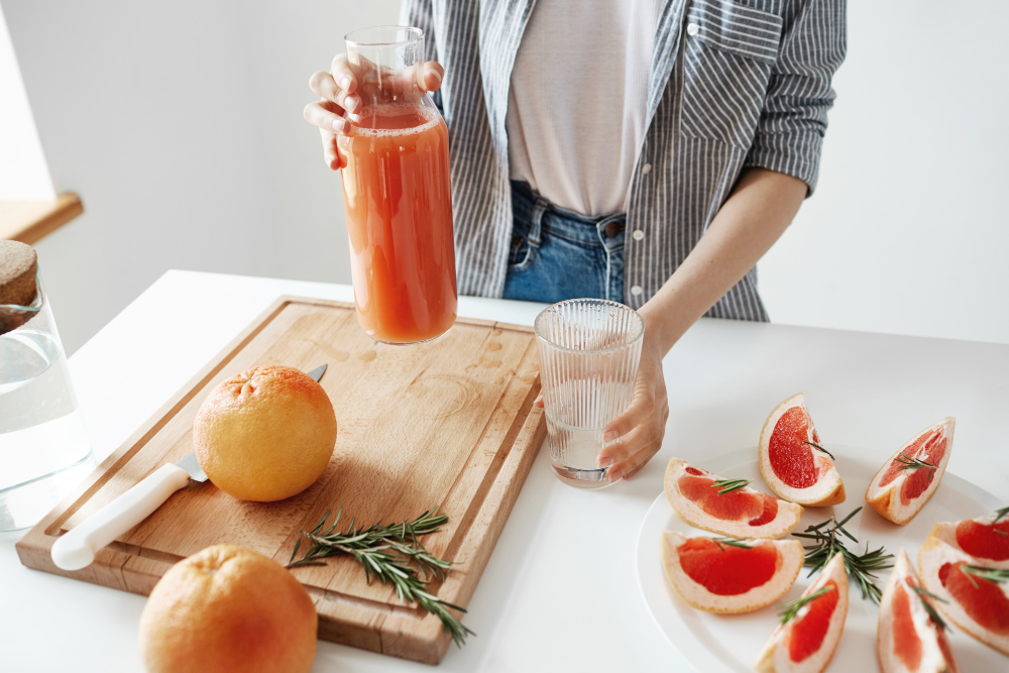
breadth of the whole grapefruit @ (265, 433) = 10.5 centimetres
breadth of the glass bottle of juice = 8.1 centimetres
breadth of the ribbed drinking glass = 7.1 centimetres
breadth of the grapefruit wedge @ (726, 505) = 4.0 centimetres
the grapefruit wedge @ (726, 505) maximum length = 9.7 centimetres
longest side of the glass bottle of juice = 24.6 centimetres
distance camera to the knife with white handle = 81.6 centimetres
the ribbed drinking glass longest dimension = 14.6 centimetres
